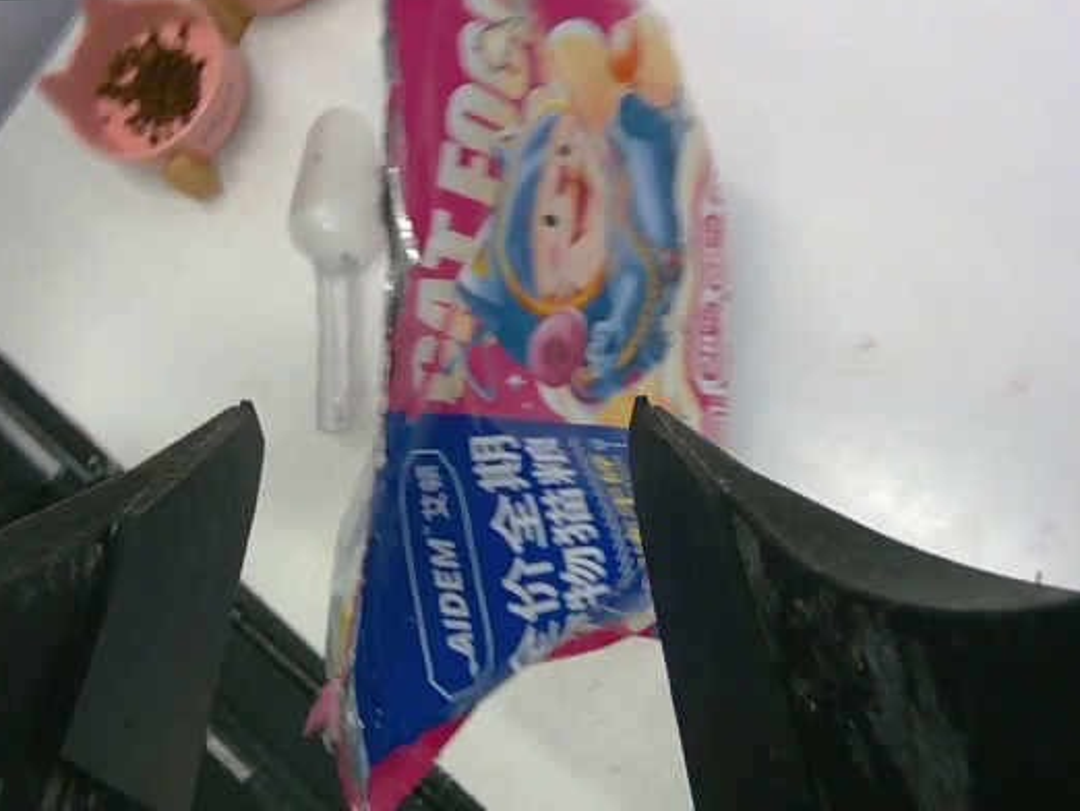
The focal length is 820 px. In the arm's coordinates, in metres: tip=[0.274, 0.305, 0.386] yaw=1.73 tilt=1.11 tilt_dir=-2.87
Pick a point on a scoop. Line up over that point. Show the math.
Scoop: at (336, 226)
Spot straight below the gripper: (553, 464)
Error right in the picture ≈ -0.164 m
Error up in the picture ≈ 0.168 m
Picture right, in the arm's axes = (cos(yaw), sin(yaw)) = (cos(1.73), sin(1.73)) = (-0.159, 0.987)
Picture up, in the arm's axes = (-sin(yaw), cos(yaw)) = (-0.987, -0.159)
Move = error right × picture right + error up × picture up = -0.164 × (-0.159, 0.987) + 0.168 × (-0.987, -0.159) = (-0.140, -0.189) m
Goal = tip + move = (0.274, 0.305) + (-0.140, -0.189) = (0.134, 0.116) m
Length of the move = √((-0.140)² + (-0.189)²) = 0.235 m
Lined up to begin with (within 0.02 m)? 0.235 ≥ 0.02, so no
